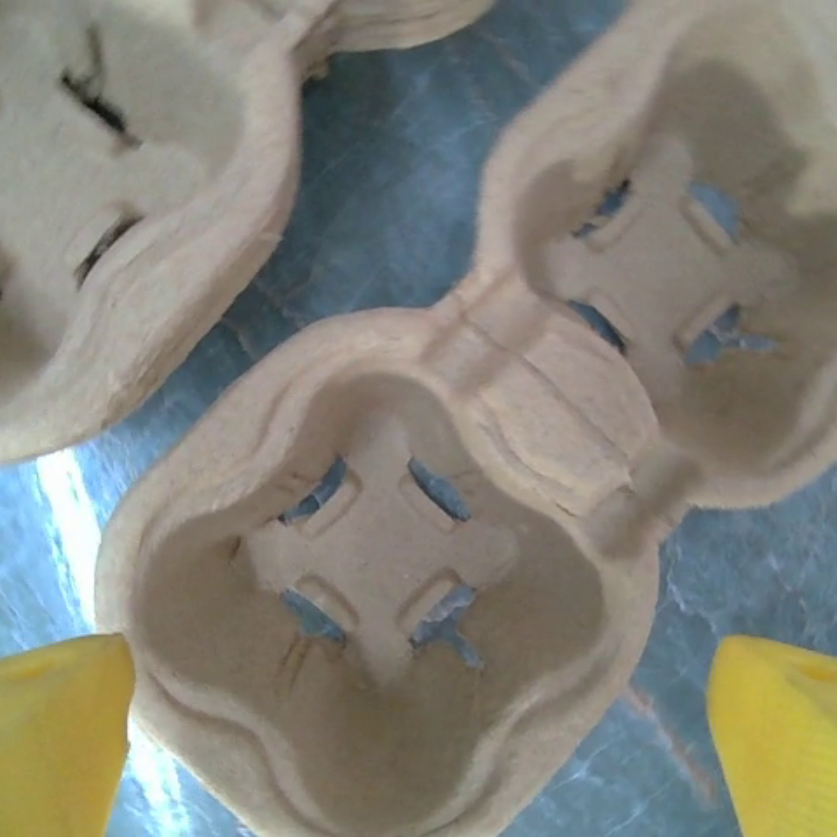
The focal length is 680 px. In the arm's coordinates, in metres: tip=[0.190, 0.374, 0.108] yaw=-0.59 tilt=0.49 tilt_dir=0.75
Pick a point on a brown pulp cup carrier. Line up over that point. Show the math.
Brown pulp cup carrier: at (377, 654)
Going straight down, the gripper lands at: (383, 551)
Error right in the image ~ -0.002 m
Error up in the image ~ -0.028 m
Image right, in the arm's axes = (cos(yaw), sin(yaw)) = (cos(-0.59), sin(-0.59)) = (0.831, -0.556)
Image up, in the arm's axes = (-sin(yaw), cos(yaw)) = (0.556, 0.831)
Move = error right * image right + error up * image up = -0.002 * (0.831, -0.556) + (-0.028) * (0.556, 0.831) = (-0.017, -0.022) m
New position = tip + move = (0.190, 0.374) + (-0.017, -0.022) = (0.173, 0.352) m
Distance to move = sqrt((-0.017)**2 + (-0.022)**2) = 0.028 m
Lined up to begin with (within 0.02 m)? 0.028 >= 0.02, so no
